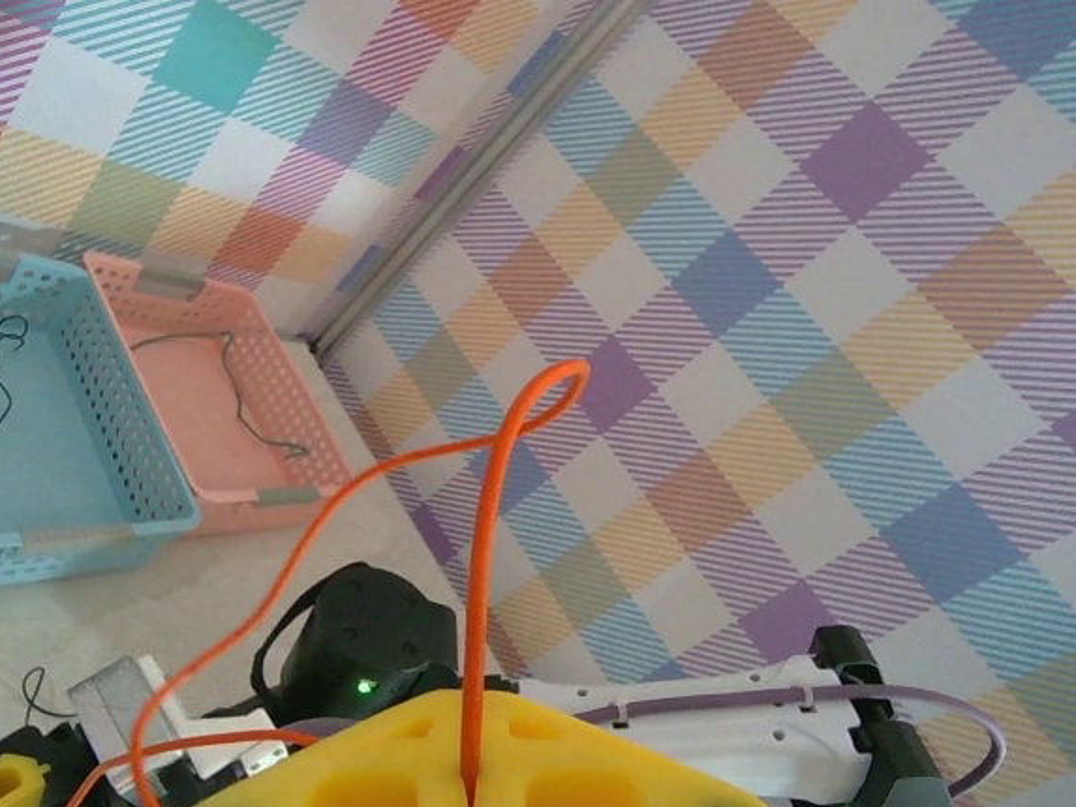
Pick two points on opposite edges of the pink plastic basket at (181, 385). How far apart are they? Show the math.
Physical span ≈ 29.6 cm
Edge pixels: (180, 275), (283, 525)
Span in pixels = √((283 - 180)² + (525 - 275)²) = 270 px
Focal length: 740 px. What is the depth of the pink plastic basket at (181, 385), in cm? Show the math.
Distance from the camera = focal length · physical span / span in pixels = 740 · 29.6 / 270 = 81.1 cm
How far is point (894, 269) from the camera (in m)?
0.732
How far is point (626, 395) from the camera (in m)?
0.885
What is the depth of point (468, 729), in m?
0.077
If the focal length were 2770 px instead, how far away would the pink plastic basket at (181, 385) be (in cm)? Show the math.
Distance from the camera = focal length · physical span / span in pixels = 2770 · 29.6 / 270 = 303.7 cm
